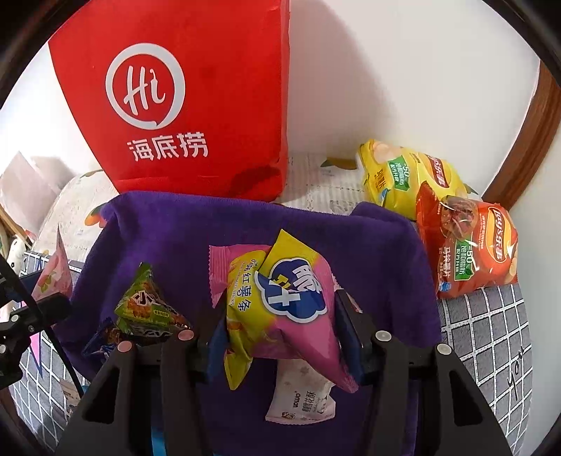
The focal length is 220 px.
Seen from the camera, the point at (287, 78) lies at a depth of 0.156 m.
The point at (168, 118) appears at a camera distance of 0.141 m.
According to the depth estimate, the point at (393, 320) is 0.159 m from the camera.
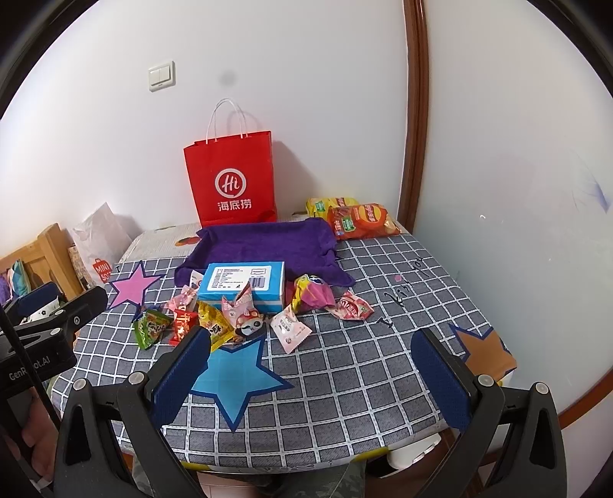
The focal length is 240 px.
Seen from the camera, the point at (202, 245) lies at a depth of 0.560 m.
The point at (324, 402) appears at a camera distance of 0.286 m.
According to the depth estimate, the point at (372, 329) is 0.386 m from the camera.
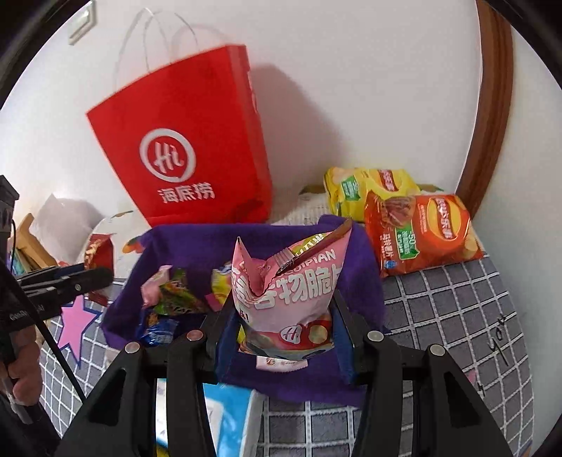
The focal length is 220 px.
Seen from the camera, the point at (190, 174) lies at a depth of 0.261 m.
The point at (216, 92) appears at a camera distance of 0.184 m.
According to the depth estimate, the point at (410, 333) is 0.205 m from the camera.
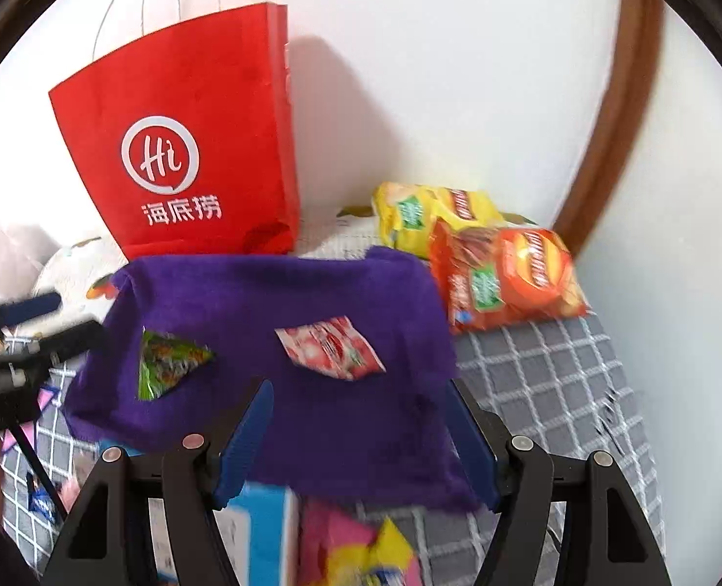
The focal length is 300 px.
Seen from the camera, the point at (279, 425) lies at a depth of 0.217 m.
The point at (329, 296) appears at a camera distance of 0.296 m.
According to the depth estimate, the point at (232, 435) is 0.074 m from the camera.
